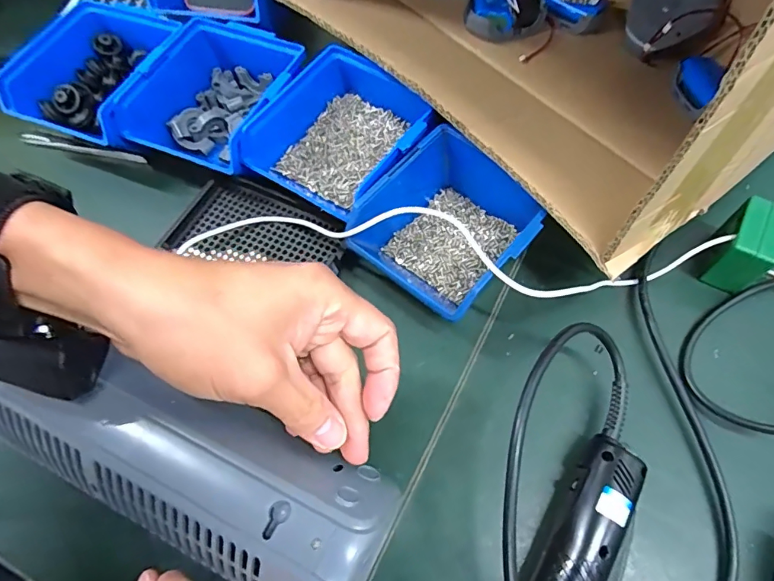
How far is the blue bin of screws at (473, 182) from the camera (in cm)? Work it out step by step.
Edge pixels: (496, 164), (389, 278)
Real span parallel to the image plane: about 12.1 cm
Span in the image = sqrt((496 - 389)^2 + (278 - 164)^2) = 156 px
Focal length: about 450 px
Distance = focal length * real span / span in the image = 450 * 12.1 / 156 = 34.9 cm
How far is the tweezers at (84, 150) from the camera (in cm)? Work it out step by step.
Edge pixels: (20, 136), (148, 162)
Real span parallel to the image plane: about 12.5 cm
Span in the image = sqrt((148 - 20)^2 + (162 - 136)^2) = 131 px
Distance = focal length * real span / span in the image = 450 * 12.5 / 131 = 42.9 cm
